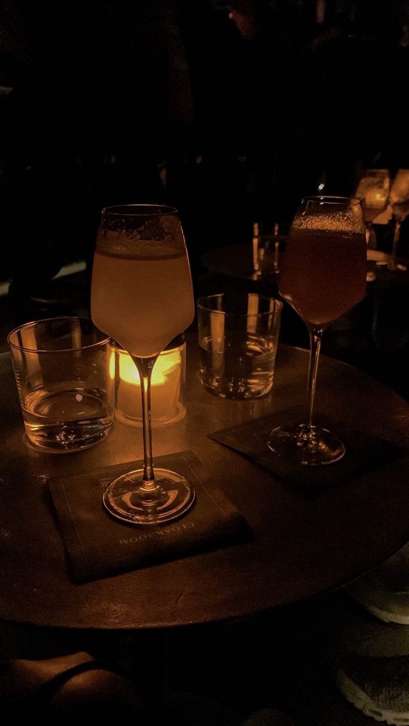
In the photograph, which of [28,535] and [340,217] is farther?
[340,217]

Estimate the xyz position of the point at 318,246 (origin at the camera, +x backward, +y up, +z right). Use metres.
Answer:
(-0.73, 0.15, 0.15)

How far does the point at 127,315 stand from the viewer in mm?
603

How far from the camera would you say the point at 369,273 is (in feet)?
5.89

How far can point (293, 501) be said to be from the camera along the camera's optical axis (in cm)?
62

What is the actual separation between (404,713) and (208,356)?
799mm

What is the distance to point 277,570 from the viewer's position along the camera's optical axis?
0.52 meters

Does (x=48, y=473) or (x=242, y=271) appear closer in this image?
(x=48, y=473)

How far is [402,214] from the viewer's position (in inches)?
80.8

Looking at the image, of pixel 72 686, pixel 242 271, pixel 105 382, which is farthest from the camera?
pixel 242 271

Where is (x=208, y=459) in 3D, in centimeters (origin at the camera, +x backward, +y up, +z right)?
(-71, -12, 1)

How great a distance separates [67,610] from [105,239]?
0.36 meters

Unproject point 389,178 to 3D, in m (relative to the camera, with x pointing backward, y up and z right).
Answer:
(-1.88, 0.61, 0.61)

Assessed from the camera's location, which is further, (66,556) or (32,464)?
(32,464)

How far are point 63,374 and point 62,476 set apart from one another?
178mm

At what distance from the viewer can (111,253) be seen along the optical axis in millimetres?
598

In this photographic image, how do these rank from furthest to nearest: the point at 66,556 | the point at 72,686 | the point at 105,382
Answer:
the point at 105,382 > the point at 66,556 > the point at 72,686

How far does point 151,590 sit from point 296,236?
478 mm

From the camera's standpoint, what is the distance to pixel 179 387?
84cm

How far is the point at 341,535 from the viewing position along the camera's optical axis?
56cm

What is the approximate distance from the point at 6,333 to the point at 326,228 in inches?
106

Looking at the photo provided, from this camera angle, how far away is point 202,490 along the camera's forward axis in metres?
0.64

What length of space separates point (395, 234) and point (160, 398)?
61.4 inches
